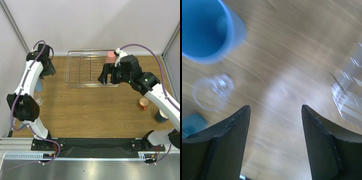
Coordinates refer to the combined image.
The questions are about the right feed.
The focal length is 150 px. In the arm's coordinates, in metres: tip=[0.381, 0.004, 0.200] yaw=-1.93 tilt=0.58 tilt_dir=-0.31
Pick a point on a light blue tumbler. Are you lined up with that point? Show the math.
Light blue tumbler: pixel (199, 28)
Spot straight below the gripper: (279, 73)
Gap right in the image ≈ -0.130 m
Gap up in the image ≈ 0.090 m
Image right, in the arm's axes = (cos(yaw), sin(yaw)) = (cos(-1.93), sin(-1.93)) = (-0.352, -0.936)
Image up, in the arm's axes = (-sin(yaw), cos(yaw)) = (0.936, -0.352)
Move = gap right × image right + gap up × image up = -0.130 × (-0.352, -0.936) + 0.090 × (0.936, -0.352) = (0.130, 0.090) m
Goal = tip + move = (0.381, 0.004) + (0.130, 0.090) = (0.511, 0.094) m
Length of the move = √(0.130² + 0.090²) = 0.158 m
Lined up (within 0.02 m)? 0.158 ≥ 0.02, so no
